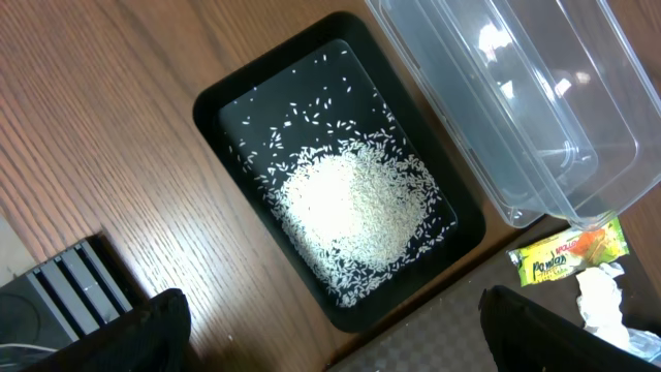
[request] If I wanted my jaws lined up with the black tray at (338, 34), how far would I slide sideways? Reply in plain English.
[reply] Seen from the wrist camera, the black tray is offset from the fingertips by 0.5 cm right.
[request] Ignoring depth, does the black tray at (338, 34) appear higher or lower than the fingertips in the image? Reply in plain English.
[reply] The black tray at (338, 34) is higher in the image.
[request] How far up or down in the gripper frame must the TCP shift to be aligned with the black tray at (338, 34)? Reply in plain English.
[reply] The TCP, moving up or down in the gripper's frame to center on the black tray at (338, 34), needs to go 6.1 cm up.
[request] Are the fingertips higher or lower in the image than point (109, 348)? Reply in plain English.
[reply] In the image, the fingertips appear higher than point (109, 348).
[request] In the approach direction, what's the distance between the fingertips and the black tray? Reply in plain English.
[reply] To be level with the black tray, the gripper must still advance 31.4 cm.
